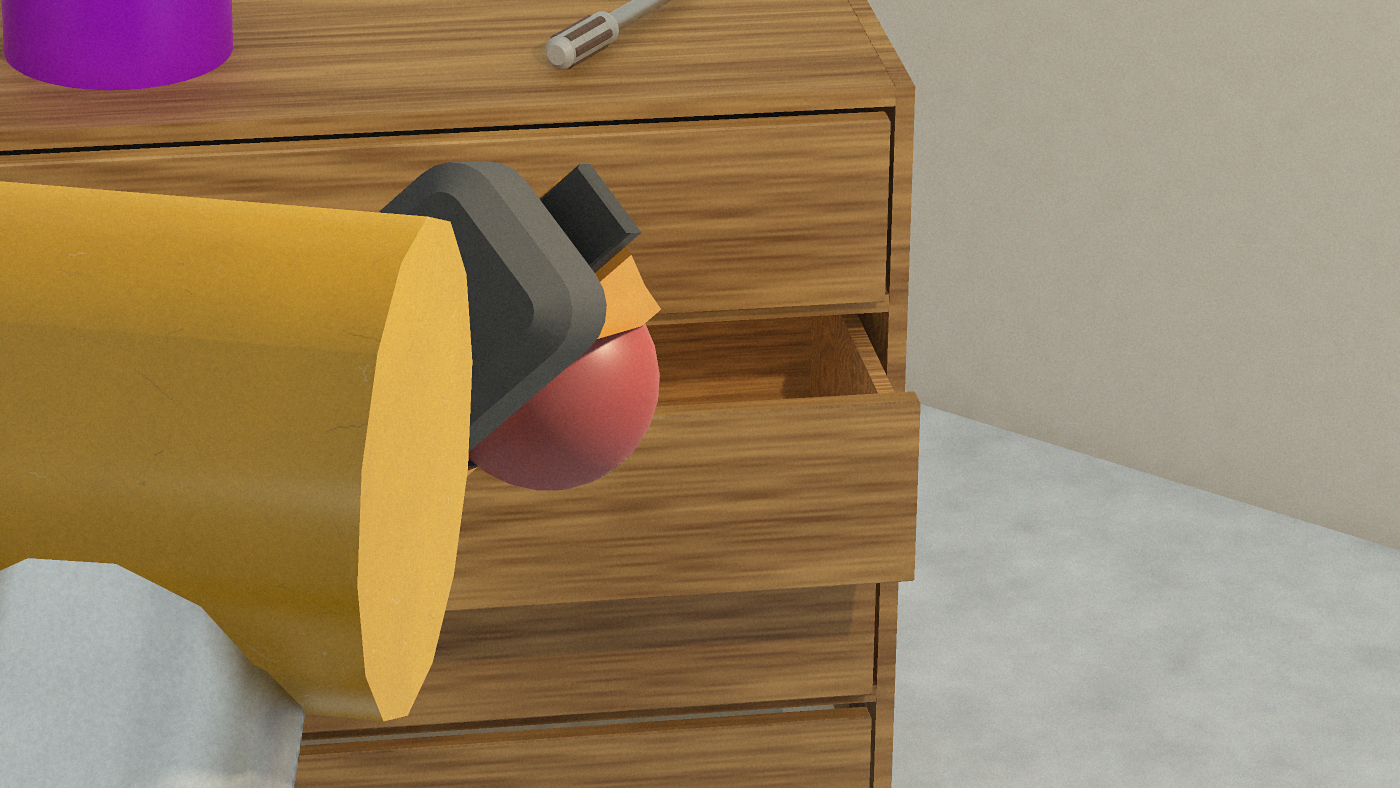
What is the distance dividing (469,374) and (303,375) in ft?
0.205

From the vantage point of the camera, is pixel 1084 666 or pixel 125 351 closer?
pixel 125 351

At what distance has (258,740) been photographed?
0.668m

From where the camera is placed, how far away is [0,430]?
66.1cm

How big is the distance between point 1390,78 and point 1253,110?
0.101 m

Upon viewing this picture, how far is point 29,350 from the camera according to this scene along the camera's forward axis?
66.3 centimetres

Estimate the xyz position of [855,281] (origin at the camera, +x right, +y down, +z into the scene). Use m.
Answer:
(0.074, -0.054, 2.446)

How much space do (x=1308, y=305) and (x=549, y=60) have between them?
872 mm

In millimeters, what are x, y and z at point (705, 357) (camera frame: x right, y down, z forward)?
(3, -18, 2593)

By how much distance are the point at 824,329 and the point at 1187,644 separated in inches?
23.46

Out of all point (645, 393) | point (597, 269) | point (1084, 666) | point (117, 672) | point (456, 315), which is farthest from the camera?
point (1084, 666)

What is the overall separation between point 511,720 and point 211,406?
1878 millimetres

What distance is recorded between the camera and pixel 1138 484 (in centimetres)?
327.6

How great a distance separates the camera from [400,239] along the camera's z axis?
67.3 centimetres

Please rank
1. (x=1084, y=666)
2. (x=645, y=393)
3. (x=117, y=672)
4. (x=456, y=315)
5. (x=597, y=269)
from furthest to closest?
(x=1084, y=666), (x=645, y=393), (x=597, y=269), (x=456, y=315), (x=117, y=672)

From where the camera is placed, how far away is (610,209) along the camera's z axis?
88.8 cm

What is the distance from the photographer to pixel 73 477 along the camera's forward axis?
660 millimetres

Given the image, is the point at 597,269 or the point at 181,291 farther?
the point at 597,269

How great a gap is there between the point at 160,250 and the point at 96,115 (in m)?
1.721

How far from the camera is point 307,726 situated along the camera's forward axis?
2497 mm

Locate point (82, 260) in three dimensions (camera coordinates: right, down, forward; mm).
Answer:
(-81, -17, 670)

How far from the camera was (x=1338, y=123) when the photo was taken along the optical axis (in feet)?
10.220

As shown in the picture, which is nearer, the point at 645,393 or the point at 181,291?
the point at 181,291
